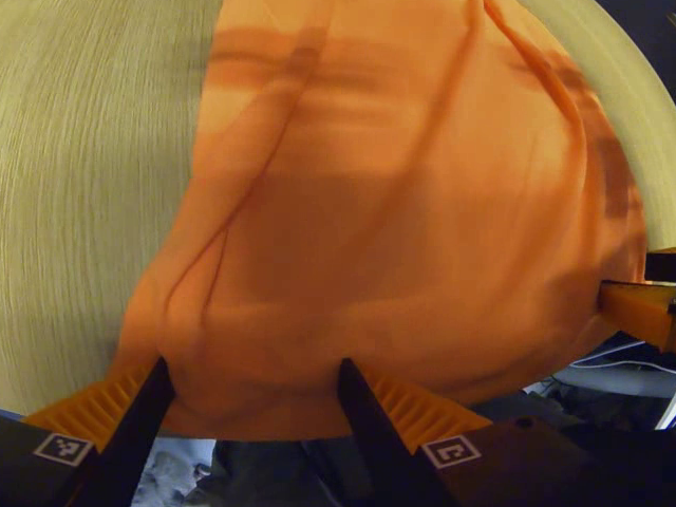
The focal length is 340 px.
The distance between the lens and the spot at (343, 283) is 15.2 cm.
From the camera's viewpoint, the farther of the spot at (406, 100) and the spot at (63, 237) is the spot at (406, 100).
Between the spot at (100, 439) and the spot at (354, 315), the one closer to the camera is the spot at (100, 439).
